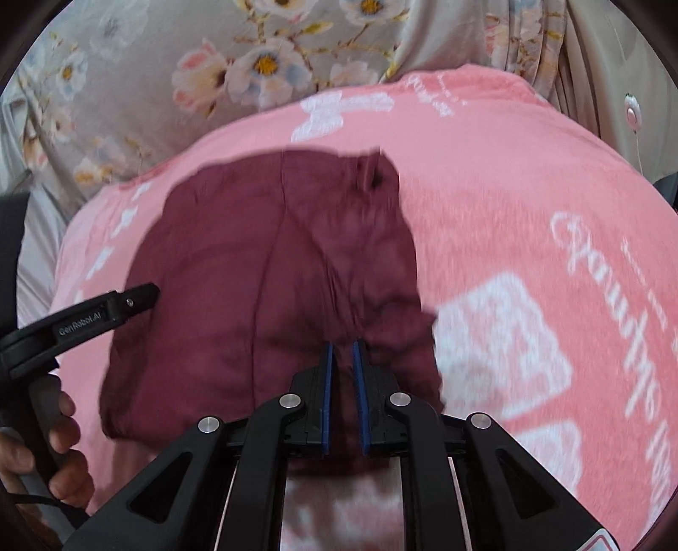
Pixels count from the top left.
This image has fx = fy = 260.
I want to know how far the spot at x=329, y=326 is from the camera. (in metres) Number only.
0.124
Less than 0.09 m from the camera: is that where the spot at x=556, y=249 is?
No
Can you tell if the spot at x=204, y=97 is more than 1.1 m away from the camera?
No
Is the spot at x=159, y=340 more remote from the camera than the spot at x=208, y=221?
No
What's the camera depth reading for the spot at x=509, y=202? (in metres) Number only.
0.196
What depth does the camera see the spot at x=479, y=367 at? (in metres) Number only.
0.126
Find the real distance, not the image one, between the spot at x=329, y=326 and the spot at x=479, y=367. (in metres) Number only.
0.086
